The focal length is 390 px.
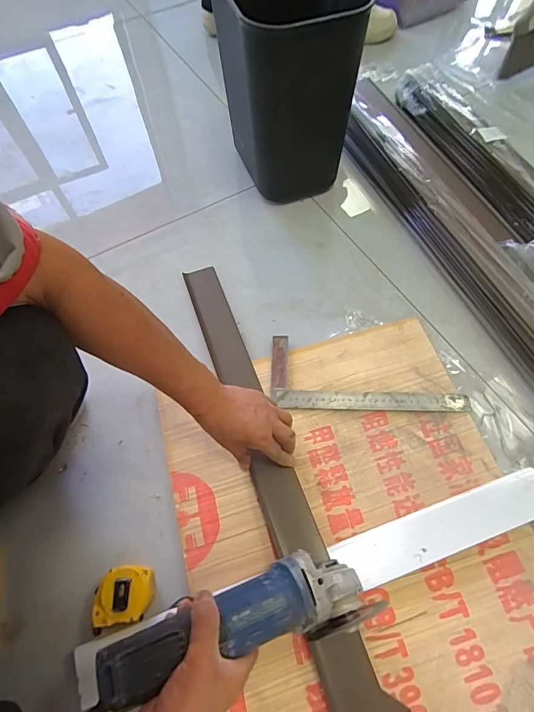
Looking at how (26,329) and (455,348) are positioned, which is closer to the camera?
(26,329)

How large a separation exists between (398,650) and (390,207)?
2.360ft

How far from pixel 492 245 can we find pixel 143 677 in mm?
769

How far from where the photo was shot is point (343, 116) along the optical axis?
69.4 cm

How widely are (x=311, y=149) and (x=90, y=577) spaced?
2.550 ft

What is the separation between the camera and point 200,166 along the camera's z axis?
2.997 feet

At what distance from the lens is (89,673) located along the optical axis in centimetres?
44.6

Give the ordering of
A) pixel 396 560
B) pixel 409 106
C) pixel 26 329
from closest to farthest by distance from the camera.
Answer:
pixel 26 329 < pixel 396 560 < pixel 409 106

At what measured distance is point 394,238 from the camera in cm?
76.0

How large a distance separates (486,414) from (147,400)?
0.525 m

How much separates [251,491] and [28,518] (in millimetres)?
316

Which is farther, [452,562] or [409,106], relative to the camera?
[409,106]

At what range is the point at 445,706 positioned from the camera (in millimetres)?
439

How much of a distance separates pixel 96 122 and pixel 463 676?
126.1 centimetres

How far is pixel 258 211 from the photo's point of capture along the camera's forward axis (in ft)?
2.704

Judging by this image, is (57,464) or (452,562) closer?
(452,562)

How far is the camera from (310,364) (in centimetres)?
63.3

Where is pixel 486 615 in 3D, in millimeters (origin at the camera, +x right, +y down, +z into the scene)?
(265, 314, 474)

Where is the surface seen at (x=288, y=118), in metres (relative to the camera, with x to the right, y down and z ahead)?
(0.036, -0.403, 0.667)

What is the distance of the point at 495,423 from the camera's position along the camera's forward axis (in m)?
0.592

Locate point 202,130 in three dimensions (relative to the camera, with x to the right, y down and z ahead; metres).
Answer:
(-0.164, -0.577, 1.007)

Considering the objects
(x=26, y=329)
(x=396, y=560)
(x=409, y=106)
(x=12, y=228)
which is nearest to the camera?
(x=12, y=228)

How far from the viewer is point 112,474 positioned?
579 mm
